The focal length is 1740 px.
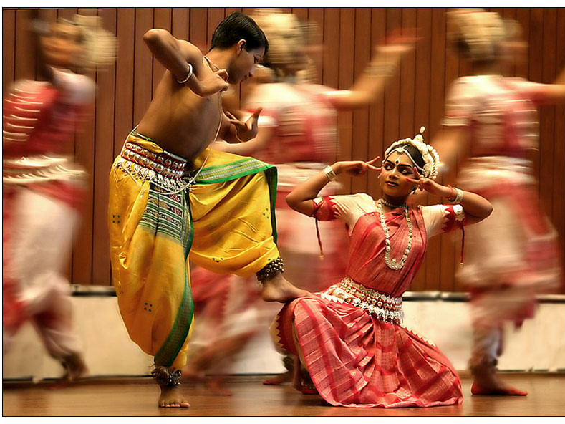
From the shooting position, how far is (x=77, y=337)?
324 inches

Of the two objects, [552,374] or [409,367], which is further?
[552,374]

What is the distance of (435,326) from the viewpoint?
958cm

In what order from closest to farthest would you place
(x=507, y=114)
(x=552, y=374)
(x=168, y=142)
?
(x=168, y=142) < (x=507, y=114) < (x=552, y=374)

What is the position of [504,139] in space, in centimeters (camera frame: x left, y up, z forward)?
(-101, 33, 795)

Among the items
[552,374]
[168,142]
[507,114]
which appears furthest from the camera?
[552,374]

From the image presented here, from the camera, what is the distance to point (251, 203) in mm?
6535

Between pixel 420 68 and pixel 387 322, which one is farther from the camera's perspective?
pixel 420 68

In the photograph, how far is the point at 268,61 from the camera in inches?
323

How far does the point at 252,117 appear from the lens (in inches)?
263

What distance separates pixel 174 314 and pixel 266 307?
1.94 metres

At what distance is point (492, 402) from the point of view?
22.5ft

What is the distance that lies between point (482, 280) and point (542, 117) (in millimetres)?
2542

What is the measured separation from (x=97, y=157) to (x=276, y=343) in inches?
103

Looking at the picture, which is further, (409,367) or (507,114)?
(507,114)

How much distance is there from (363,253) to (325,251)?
121cm

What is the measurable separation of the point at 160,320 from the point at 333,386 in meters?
0.72

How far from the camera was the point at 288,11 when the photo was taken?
9.26 meters

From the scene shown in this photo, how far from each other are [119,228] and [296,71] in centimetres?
228

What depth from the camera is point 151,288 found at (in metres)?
6.05

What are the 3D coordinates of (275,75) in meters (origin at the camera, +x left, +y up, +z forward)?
(0.03, 0.64, 8.22)

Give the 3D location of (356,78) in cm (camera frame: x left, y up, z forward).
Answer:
(-41, 74, 970)

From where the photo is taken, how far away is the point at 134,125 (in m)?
9.13
